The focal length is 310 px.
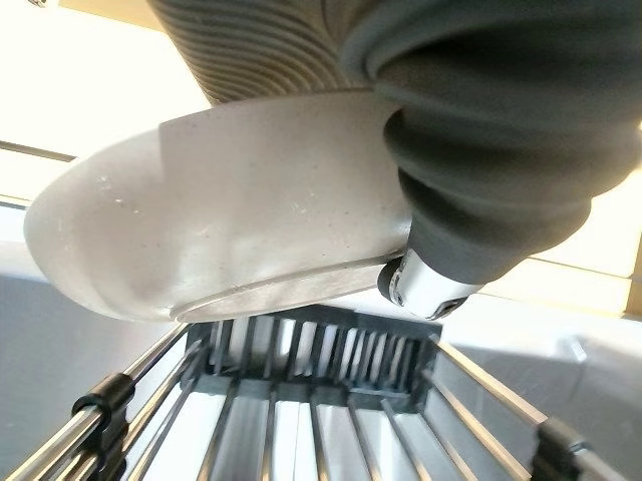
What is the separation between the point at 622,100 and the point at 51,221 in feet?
0.419

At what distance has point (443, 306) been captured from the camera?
0.113 metres

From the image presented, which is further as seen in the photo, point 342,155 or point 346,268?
point 346,268

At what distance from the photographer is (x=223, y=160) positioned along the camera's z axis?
7.9 cm

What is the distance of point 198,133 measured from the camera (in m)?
0.075

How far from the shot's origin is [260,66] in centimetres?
7.0

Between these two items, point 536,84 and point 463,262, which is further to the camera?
point 463,262

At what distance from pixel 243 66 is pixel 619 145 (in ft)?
0.242

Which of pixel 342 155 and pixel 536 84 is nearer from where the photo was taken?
pixel 536 84

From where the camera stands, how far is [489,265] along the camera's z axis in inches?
3.04

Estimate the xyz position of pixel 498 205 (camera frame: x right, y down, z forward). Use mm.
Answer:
(33, -10, 60)

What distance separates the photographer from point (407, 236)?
0.306ft

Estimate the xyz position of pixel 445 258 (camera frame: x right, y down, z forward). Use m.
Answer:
(0.030, 0.000, 0.080)

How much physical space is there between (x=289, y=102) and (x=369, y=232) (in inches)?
1.66

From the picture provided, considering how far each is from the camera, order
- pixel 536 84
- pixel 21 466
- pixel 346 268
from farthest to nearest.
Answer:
pixel 346 268 → pixel 21 466 → pixel 536 84

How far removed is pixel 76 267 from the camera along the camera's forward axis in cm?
9.8

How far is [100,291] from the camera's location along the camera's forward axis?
104 millimetres

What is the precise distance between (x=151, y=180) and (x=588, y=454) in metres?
0.138

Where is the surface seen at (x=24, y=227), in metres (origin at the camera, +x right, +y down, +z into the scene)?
(-0.088, -0.009, 0.092)

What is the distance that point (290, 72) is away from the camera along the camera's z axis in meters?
0.070

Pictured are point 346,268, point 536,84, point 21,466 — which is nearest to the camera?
point 536,84

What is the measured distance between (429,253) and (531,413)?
69 mm

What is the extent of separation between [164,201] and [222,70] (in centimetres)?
3.6
